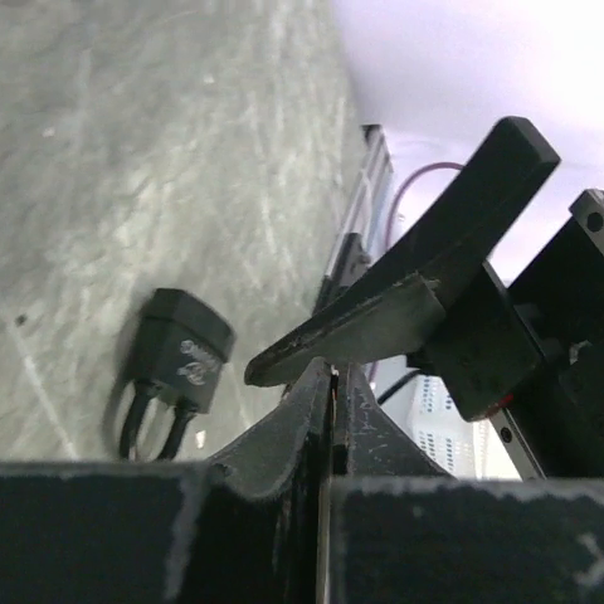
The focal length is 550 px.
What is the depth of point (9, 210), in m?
0.206
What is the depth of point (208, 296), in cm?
33.0
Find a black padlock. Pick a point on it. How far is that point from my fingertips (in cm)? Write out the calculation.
Where the fingertips would meet: pixel (338, 369), depth: about 14.9 cm
Black padlock: pixel (171, 365), depth: about 26.0 cm
Forward = object depth - fingertip depth = 26.0 - 14.9 = 11.1 cm
Right of the fingertips: about -8.4 cm
Down from the fingertips: about 1.1 cm
Straight-line distance = sqrt(forward^2 + right^2 + down^2) = sqrt(11.1^2 + (-8.4)^2 + 1.1^2) = 14.0 cm
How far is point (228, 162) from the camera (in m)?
0.355
